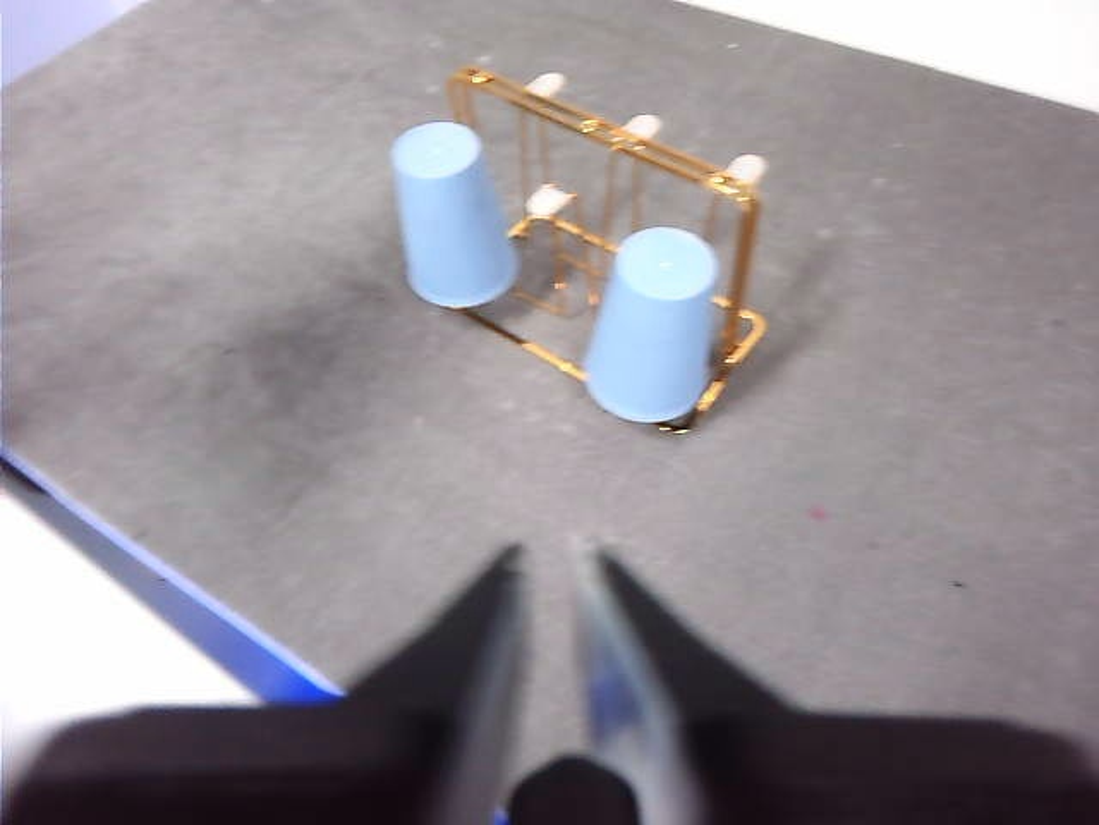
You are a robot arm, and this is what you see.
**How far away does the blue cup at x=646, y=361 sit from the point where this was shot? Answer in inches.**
18.4 in

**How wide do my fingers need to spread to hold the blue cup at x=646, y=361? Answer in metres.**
0.069 m

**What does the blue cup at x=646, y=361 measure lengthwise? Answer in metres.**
0.127 m

